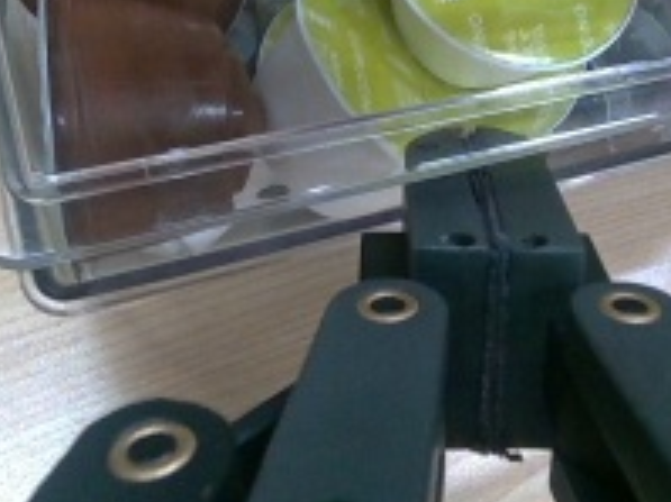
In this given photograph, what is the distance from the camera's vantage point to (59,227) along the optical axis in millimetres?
108

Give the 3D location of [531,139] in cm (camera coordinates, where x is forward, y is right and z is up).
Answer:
(11.2, 3.1, 1.8)

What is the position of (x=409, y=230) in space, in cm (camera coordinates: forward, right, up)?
(9.3, 1.0, 0.3)

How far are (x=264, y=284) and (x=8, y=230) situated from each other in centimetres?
9.7

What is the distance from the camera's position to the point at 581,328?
0.07 meters

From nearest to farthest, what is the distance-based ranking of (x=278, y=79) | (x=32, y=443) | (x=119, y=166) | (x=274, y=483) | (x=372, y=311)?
1. (x=274, y=483)
2. (x=372, y=311)
3. (x=119, y=166)
4. (x=278, y=79)
5. (x=32, y=443)

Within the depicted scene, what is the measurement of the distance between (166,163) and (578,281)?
66 millimetres

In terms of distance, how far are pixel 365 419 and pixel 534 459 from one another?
0.14m

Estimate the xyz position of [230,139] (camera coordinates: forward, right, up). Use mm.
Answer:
(127, -17, 19)

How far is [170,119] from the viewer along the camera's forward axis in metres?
0.12

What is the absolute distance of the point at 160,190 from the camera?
11.8 cm

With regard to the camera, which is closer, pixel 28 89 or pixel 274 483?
pixel 274 483

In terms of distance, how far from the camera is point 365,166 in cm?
11.7

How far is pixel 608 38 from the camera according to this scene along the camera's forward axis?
0.441 ft

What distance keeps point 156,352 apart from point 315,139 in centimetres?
8.5

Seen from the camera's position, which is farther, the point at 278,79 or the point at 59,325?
the point at 59,325

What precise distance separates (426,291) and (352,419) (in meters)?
0.02

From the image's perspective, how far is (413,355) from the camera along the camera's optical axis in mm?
71

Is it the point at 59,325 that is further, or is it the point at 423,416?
the point at 59,325

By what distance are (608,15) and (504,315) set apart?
0.08m

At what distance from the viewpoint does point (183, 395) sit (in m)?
0.18

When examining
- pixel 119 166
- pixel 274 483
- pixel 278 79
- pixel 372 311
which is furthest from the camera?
pixel 278 79

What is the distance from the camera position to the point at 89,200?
0.365 feet
